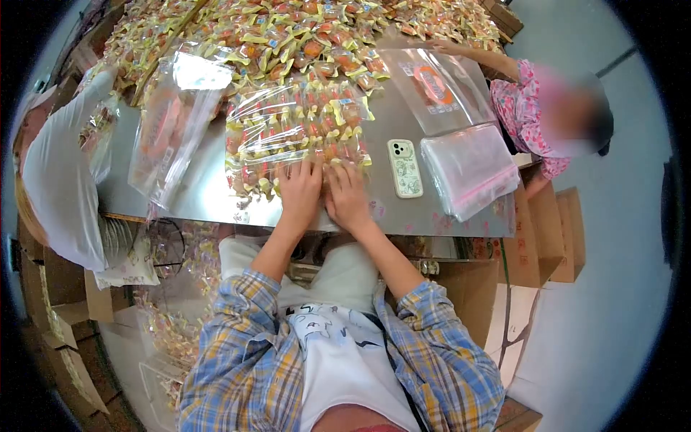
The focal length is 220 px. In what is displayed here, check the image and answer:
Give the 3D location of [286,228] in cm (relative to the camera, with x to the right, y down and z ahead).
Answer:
(-10.3, 2.7, 40.8)

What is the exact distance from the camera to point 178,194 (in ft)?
1.528

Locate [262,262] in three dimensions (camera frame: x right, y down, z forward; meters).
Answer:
(-0.143, 0.088, 0.377)

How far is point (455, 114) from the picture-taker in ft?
2.169

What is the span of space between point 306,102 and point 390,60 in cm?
43.6

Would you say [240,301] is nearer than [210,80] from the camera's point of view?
Yes

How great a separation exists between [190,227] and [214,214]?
76.9cm

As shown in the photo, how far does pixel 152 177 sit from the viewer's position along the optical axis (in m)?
0.417

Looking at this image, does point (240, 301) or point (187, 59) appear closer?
point (240, 301)

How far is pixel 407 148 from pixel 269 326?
22.18 inches

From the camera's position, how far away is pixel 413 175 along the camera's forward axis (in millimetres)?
589

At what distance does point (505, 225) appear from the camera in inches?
25.60

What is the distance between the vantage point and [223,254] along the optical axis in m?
0.585

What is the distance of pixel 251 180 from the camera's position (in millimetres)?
461

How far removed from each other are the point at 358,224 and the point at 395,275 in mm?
133

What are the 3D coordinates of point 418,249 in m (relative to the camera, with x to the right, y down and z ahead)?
(0.451, 0.205, 1.223)

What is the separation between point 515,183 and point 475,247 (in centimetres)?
53.6

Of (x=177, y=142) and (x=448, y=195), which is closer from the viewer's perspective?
(x=177, y=142)

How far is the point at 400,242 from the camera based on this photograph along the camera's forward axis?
1.151 meters

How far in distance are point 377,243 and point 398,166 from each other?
0.811 ft

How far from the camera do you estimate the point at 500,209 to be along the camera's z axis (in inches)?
25.52
